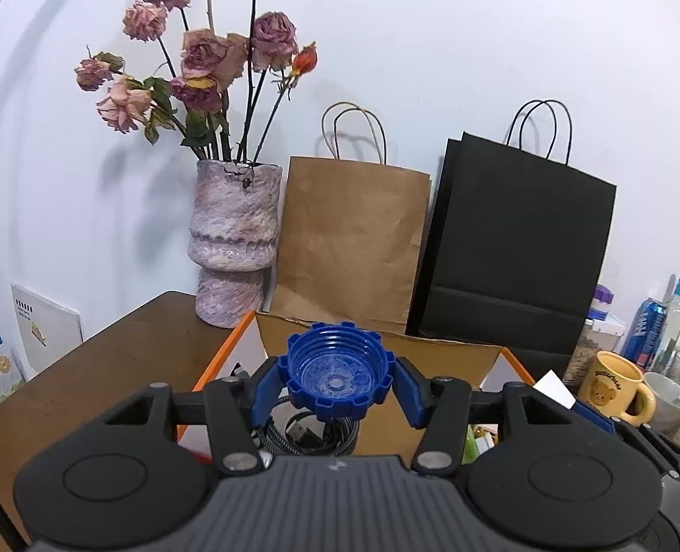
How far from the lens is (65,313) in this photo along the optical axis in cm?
65.6

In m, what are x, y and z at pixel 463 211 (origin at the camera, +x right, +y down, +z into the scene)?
(0.151, -0.079, 0.382)

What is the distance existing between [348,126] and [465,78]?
20.3cm

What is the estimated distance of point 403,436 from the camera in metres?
0.313

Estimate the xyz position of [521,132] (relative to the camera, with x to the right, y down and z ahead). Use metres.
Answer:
(0.288, -0.229, 0.436)

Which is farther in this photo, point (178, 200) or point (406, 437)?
point (178, 200)

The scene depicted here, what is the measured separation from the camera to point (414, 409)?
10.6 centimetres

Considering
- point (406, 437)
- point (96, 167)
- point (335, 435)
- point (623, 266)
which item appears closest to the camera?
point (335, 435)

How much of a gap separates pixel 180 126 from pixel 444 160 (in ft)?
1.247

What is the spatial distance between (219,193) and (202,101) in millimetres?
123

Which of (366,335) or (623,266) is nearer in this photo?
(366,335)

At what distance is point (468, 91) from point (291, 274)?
39.6 cm

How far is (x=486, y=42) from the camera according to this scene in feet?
1.311

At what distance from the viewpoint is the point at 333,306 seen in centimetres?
47.3

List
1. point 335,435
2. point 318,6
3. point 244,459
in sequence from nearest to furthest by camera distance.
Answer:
point 244,459 < point 335,435 < point 318,6

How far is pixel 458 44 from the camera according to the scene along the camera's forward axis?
16.10 inches

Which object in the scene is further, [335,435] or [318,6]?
[318,6]

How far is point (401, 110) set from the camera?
45.5 centimetres

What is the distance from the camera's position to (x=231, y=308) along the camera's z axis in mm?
459

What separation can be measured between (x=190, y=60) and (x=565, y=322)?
57.3cm

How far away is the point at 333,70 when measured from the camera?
44.9cm

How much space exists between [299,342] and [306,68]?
250 mm

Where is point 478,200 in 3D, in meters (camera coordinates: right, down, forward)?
(0.170, -0.093, 0.377)
